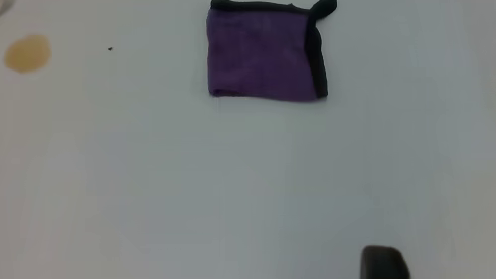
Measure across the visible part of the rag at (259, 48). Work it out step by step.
True span: about 10.9 cm
Edge pixels: (208, 48), (321, 48)
Span in the image = 321 - 208 = 113 px
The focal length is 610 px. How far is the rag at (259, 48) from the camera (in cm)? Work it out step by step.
Distance from the camera = focal length * true span / span in the image = 610 * 10.9 / 113 = 58.8 cm
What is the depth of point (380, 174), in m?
0.534
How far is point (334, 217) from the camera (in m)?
0.510
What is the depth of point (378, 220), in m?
0.511
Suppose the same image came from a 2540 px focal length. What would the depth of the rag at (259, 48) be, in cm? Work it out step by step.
Distance from the camera = focal length * true span / span in the image = 2540 * 10.9 / 113 = 245.0 cm
